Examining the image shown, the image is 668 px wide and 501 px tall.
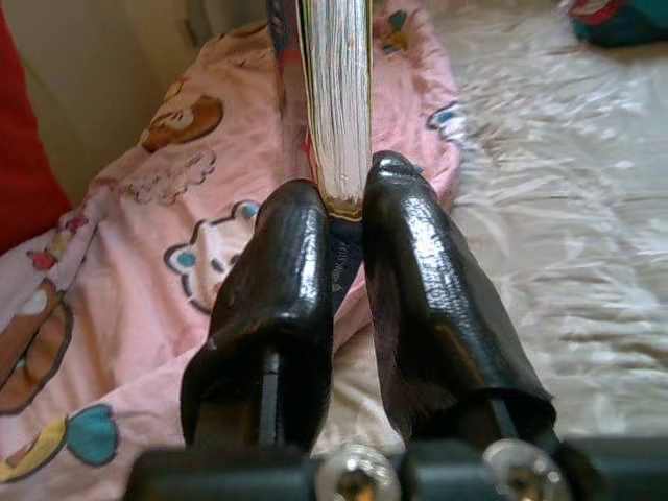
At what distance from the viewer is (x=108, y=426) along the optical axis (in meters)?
0.348

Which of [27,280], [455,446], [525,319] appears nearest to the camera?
[455,446]

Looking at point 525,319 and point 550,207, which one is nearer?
point 525,319

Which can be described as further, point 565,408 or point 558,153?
point 558,153

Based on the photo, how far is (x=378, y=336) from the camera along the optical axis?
83 mm

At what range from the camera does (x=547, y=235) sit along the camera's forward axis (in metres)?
0.549

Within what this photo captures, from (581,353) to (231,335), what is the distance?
465 mm

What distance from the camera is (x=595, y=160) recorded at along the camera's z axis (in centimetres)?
62.8

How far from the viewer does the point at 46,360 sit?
1.635 feet

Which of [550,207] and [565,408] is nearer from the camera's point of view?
[565,408]

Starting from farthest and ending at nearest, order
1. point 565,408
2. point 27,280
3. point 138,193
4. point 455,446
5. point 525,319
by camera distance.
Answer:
point 138,193, point 27,280, point 525,319, point 565,408, point 455,446

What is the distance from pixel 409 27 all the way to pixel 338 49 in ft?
3.190

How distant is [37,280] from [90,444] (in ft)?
1.132

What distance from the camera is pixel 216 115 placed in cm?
85.0

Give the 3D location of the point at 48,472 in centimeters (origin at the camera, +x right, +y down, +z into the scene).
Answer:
(-21.9, 17.4, 32.6)

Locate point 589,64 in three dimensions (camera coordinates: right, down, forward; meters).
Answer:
(0.512, -0.366, 0.809)

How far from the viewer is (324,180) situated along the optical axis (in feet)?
0.276

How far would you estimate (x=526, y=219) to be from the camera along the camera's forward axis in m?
0.573

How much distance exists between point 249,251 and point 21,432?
20.18 inches

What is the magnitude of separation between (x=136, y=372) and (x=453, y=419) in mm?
446

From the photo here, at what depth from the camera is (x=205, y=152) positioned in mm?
770

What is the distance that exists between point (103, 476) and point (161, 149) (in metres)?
0.617

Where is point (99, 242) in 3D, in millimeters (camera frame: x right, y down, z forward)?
(-351, -11, 635)
